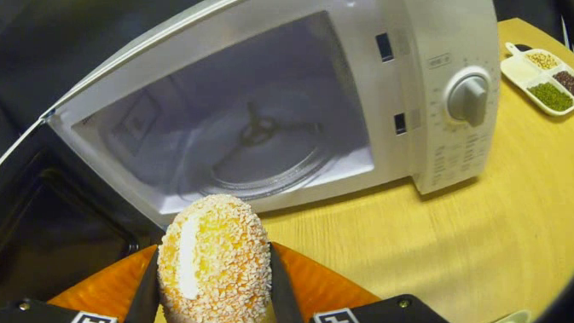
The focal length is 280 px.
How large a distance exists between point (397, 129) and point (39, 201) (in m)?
0.31

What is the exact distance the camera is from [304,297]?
0.331 ft

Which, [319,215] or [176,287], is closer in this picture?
[176,287]

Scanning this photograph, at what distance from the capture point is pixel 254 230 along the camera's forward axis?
0.13 metres

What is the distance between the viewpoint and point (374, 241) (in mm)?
252

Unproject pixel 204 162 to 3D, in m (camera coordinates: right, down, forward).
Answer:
(-0.101, 0.002, 0.325)

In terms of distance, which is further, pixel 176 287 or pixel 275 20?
pixel 275 20

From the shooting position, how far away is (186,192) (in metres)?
0.30

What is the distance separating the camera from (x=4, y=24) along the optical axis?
355mm

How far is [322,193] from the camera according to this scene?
276mm

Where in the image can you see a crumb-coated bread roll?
[214,271]

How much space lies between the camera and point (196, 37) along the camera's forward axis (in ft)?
0.46

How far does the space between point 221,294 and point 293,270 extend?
0.04 meters

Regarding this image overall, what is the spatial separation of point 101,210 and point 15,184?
10.7 centimetres

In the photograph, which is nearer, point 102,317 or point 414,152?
point 102,317

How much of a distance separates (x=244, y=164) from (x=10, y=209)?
245 millimetres

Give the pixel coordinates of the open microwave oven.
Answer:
(278, 87)

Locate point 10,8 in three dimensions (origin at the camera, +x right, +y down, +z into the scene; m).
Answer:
(-0.722, -0.479, 0.332)

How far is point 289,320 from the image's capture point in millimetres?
87
